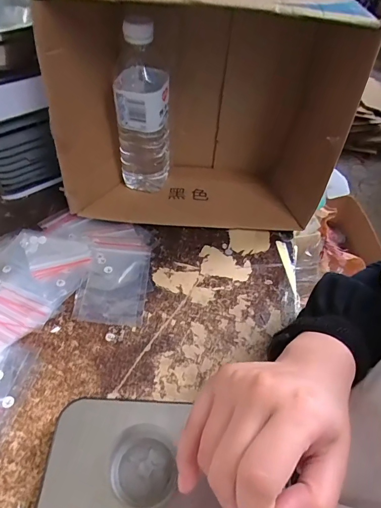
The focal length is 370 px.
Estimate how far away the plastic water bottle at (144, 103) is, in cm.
47.0
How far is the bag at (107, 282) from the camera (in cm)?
44.8
